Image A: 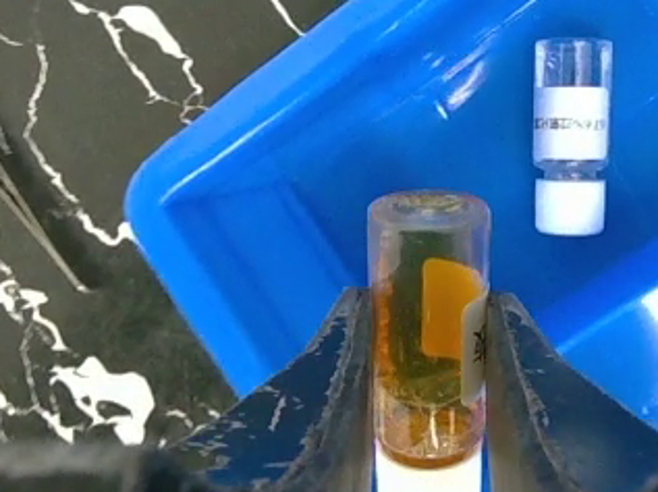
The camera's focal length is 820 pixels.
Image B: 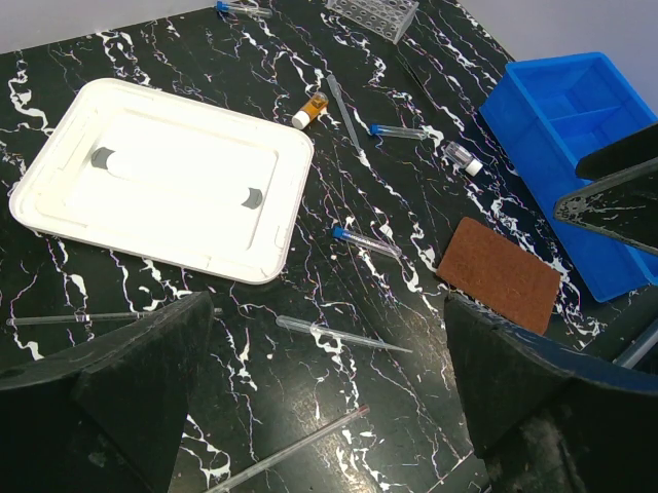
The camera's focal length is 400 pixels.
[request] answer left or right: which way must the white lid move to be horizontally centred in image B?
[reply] right
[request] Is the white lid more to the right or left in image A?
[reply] right
